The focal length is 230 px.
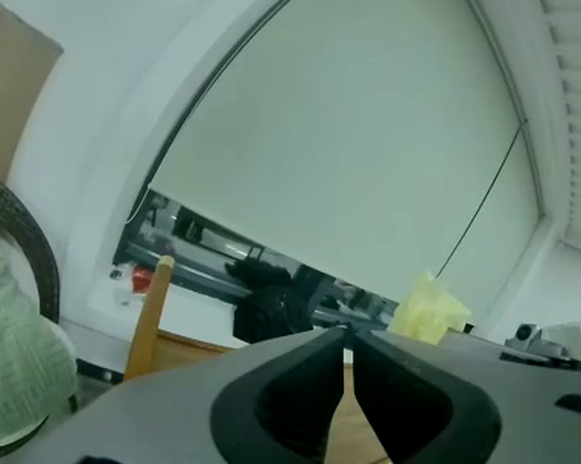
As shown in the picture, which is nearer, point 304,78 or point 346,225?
point 304,78

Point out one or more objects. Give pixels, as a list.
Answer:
- yellow cloth (428, 311)

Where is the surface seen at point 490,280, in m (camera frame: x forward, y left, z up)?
(1.844, -2.089, -0.565)

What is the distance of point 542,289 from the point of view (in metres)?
2.017

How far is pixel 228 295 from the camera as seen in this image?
109.7 centimetres

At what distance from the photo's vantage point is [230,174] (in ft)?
2.695

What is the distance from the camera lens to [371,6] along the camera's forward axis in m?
0.674

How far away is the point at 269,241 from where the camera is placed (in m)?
0.959

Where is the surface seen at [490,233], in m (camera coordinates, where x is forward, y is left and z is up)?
(1.513, -1.708, -0.034)

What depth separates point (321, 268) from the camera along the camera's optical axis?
1.084m

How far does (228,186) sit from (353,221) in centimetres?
56.7

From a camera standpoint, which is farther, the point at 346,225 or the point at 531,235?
the point at 531,235

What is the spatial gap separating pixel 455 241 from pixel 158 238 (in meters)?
1.881

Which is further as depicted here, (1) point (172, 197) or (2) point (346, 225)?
(2) point (346, 225)

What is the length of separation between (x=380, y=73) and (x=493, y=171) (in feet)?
4.003

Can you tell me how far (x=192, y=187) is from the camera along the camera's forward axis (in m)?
0.804

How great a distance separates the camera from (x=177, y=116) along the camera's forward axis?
679 mm

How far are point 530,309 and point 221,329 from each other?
368.3 cm
